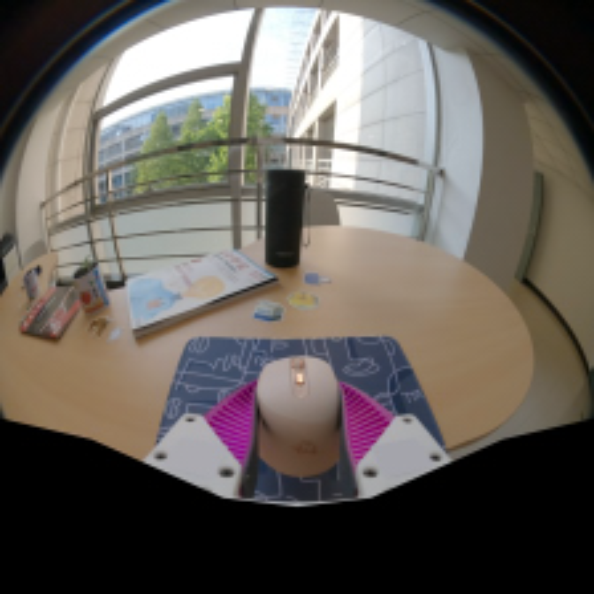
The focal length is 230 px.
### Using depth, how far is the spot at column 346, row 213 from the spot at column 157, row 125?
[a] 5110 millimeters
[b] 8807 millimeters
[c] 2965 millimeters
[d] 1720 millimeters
d

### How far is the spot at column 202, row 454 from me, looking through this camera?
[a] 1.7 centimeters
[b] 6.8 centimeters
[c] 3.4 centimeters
b

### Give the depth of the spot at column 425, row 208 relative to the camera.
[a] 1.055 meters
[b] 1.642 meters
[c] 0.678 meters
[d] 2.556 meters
b

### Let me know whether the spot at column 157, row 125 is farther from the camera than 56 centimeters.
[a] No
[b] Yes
b

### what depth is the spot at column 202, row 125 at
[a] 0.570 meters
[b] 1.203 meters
b

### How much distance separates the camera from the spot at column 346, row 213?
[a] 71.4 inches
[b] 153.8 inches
a

